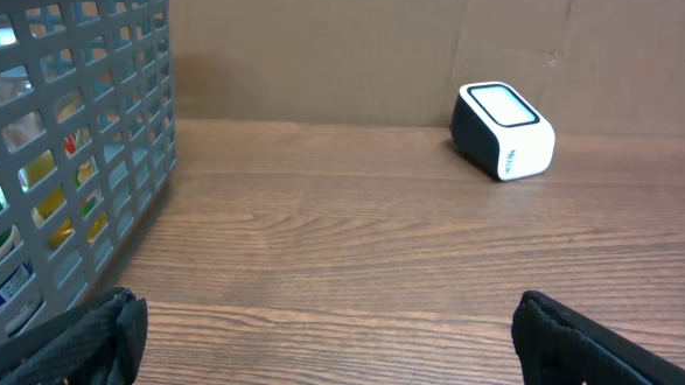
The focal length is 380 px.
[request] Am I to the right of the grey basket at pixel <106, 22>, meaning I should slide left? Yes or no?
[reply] Yes
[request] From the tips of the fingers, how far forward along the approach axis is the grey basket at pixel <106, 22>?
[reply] 7.7 inches
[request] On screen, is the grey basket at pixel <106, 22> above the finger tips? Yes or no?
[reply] Yes
